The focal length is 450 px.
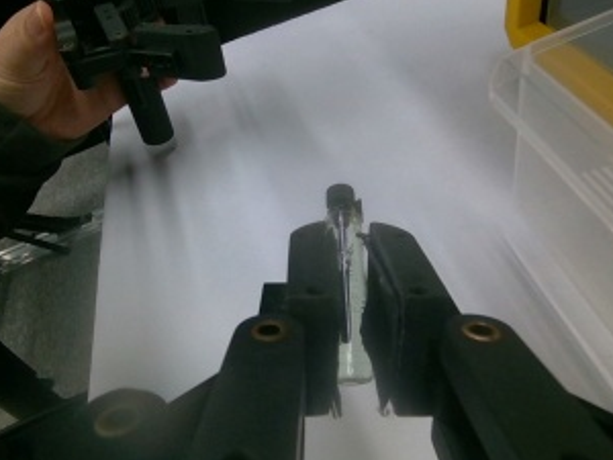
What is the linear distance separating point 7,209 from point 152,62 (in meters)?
0.18

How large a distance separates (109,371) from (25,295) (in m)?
1.24

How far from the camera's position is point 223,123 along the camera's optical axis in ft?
1.12

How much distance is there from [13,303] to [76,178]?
19.09 inches

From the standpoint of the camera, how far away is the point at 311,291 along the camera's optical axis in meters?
0.08

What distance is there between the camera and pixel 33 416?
448 millimetres

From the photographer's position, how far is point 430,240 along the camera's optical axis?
232 millimetres

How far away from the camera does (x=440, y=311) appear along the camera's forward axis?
2.93 inches

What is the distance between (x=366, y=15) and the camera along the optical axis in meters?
0.39

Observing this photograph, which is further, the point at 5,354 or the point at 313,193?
the point at 5,354

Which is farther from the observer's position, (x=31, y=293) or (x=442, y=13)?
(x=31, y=293)

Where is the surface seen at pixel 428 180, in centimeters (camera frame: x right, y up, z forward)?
(7.0, 2.8, 25.6)

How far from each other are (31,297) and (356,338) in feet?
4.59

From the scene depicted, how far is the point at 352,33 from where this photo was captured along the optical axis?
0.37 meters

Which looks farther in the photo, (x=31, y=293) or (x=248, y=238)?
(x=31, y=293)

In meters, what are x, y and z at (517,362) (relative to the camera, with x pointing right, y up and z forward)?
(0.029, -0.018, 0.061)

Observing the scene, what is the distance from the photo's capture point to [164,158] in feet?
1.10

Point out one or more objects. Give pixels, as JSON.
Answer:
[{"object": "small clear vial", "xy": [346, 285]}]
